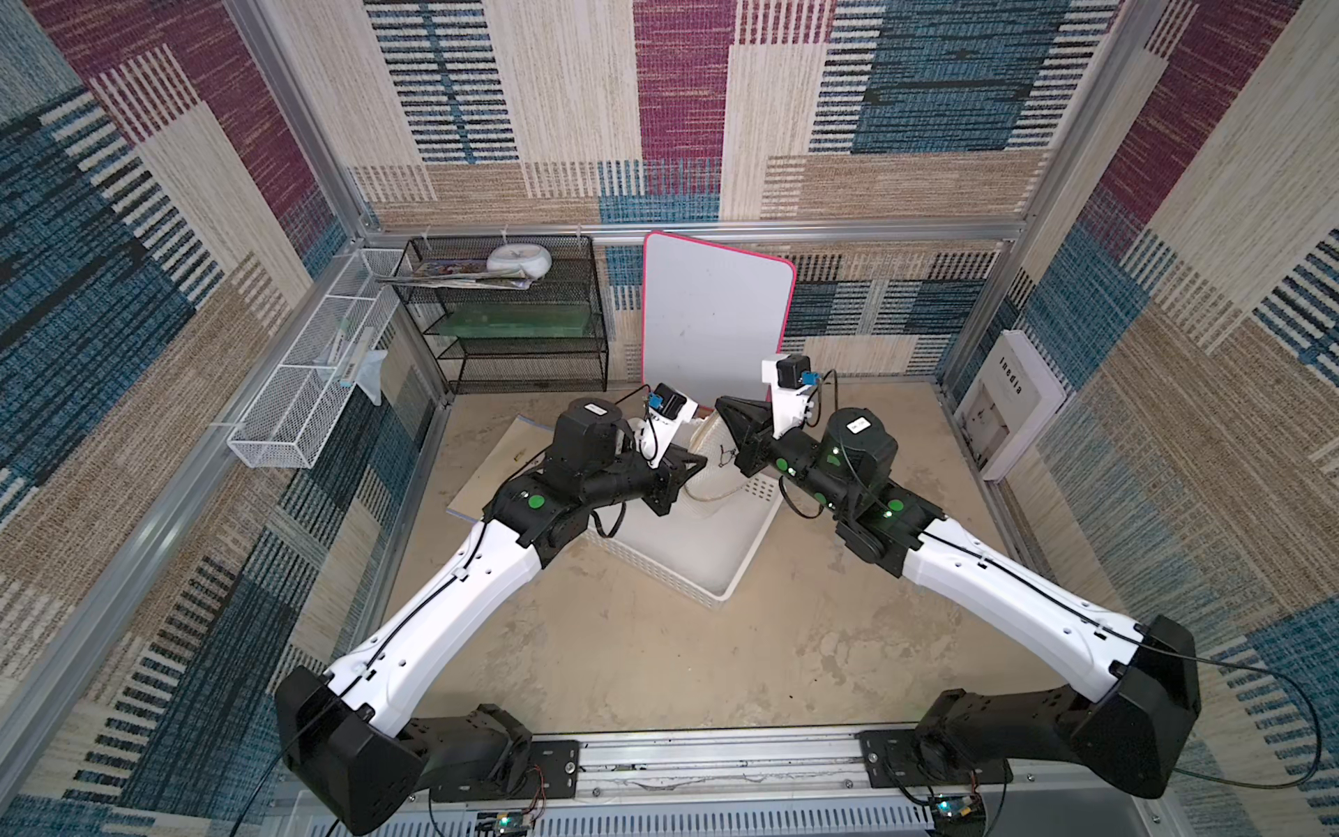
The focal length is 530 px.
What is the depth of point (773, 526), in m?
0.916
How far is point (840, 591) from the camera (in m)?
0.929
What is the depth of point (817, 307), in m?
1.122
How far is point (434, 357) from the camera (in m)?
1.008
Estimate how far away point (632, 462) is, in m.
0.615
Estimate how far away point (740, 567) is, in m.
0.864
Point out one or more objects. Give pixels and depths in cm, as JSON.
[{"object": "black mesh shelf rack", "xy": [496, 319], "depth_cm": 100.9}, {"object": "green board in shelf", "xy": [462, 321], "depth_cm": 100.5}]
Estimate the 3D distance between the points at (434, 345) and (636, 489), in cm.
77.9
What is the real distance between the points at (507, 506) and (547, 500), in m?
0.039
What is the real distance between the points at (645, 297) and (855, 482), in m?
0.601
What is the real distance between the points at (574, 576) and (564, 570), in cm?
2.4
